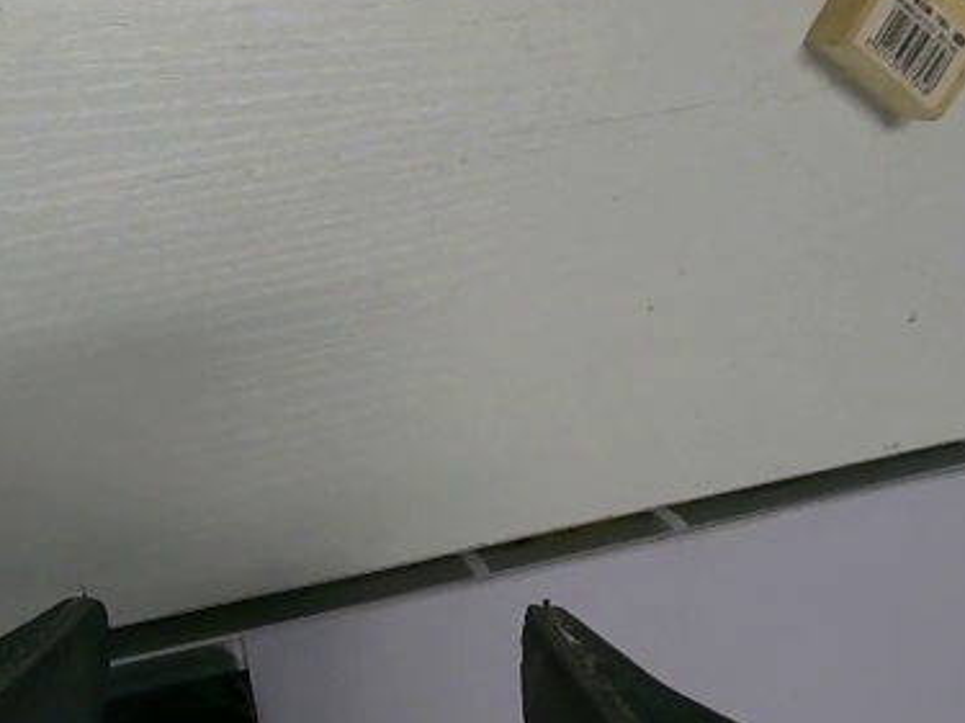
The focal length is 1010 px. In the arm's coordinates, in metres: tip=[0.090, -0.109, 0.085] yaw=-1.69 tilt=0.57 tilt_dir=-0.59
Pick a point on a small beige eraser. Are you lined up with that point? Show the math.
Small beige eraser: pixel (894, 27)
Spot straight below the gripper: (224, 458)
Gap right in the image: about 0.139 m
Gap up in the image: about 0.087 m
Image right, in the arm's axes = (cos(yaw), sin(yaw)) = (cos(-1.69), sin(-1.69)) = (-0.119, -0.993)
Image up, in the arm's axes = (-sin(yaw), cos(yaw)) = (0.993, -0.119)
Move = gap right * image right + gap up * image up = 0.139 * (-0.119, -0.993) + 0.087 * (0.993, -0.119) = (0.070, -0.148) m
Target = tip + move = (0.090, -0.109) + (0.070, -0.148) = (0.160, -0.257) m
Distance to move = sqrt(0.070^2 + (-0.148)^2) = 0.164 m
Lined up (within 0.02 m)? 0.164 >= 0.02, so no
